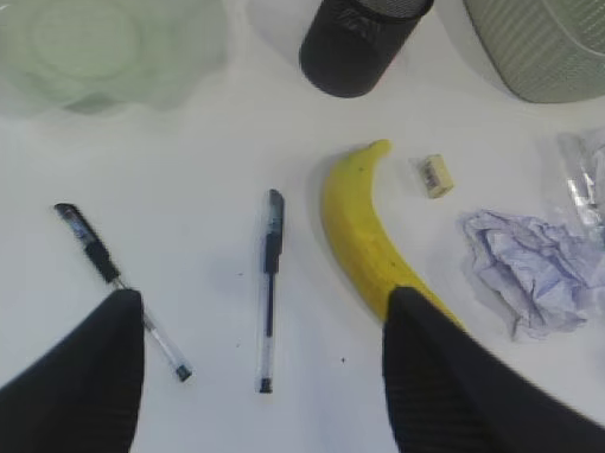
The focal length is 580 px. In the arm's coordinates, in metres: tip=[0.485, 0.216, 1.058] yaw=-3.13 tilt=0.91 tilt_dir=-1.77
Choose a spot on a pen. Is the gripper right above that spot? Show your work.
Pen: at (273, 243)
Where the gripper would land: (141, 447)
Offset right in the image ~ 0.083 m
Offset up in the image ~ 0.140 m
Image right, in the arm's axes = (cos(yaw), sin(yaw)) = (cos(-3.13), sin(-3.13)) = (-1.000, -0.012)
Image up, in the arm's axes = (-sin(yaw), cos(yaw)) = (0.012, -1.000)
Move = offset right * image right + offset up * image up = 0.083 * (-1.000, -0.012) + 0.140 * (0.012, -1.000) = (-0.081, -0.141) m
Goal = tip + move = (0.485, 0.216) + (-0.081, -0.141) = (0.404, 0.075) m
Distance to move = sqrt((-0.081)**2 + (-0.141)**2) = 0.163 m
Lined up (within 0.02 m)? 0.163 >= 0.02, so no
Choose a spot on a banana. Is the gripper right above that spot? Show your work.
Banana: at (368, 255)
Where the gripper would land: (141, 447)
Offset right in the image ~ 0.145 m
Offset up in the image ~ 0.125 m
Image right, in the arm's axes = (cos(yaw), sin(yaw)) = (cos(-3.13), sin(-3.13)) = (-1.000, -0.012)
Image up, in the arm's axes = (-sin(yaw), cos(yaw)) = (0.012, -1.000)
Move = offset right * image right + offset up * image up = 0.145 * (-1.000, -0.012) + 0.125 * (0.012, -1.000) = (-0.143, -0.127) m
Goal = tip + move = (0.485, 0.216) + (-0.143, -0.127) = (0.342, 0.089) m
Distance to move = sqrt((-0.143)**2 + (-0.127)**2) = 0.191 m
Lined up (within 0.02 m)? 0.191 >= 0.02, so no
